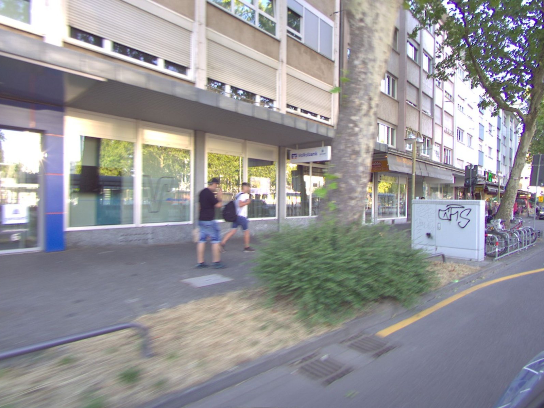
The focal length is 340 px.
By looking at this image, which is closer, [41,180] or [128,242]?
[41,180]

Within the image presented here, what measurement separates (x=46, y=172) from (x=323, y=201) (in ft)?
18.3

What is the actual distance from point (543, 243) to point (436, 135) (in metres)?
14.6

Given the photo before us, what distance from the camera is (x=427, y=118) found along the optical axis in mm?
23483

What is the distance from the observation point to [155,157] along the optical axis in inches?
354

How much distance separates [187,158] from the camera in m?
9.72

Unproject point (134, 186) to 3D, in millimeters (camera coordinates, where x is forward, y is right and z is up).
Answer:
(8251, -3397, 409)

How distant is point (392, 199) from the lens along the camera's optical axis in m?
21.2

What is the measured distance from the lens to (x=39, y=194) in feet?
22.1

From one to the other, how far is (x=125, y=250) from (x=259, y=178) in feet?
17.8

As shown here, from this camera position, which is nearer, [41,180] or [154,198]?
[41,180]

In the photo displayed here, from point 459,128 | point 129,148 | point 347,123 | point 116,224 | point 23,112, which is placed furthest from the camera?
point 459,128

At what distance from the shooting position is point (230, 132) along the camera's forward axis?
10.1 m

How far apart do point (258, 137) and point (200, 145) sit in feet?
7.03

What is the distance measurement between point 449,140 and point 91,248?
95.2 feet

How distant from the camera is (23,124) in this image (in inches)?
250

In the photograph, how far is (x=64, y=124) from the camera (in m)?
6.87

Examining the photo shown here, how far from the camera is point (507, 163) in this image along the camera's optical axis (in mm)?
51244

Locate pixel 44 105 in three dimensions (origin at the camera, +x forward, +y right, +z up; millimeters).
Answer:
(6602, -4547, 1896)

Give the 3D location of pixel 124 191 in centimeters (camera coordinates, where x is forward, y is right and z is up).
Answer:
(838, -372, 30)

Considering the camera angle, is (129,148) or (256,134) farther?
(256,134)

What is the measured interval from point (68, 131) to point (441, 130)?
1055 inches

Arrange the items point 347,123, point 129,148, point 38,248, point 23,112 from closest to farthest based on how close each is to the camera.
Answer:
point 347,123 < point 23,112 < point 38,248 < point 129,148
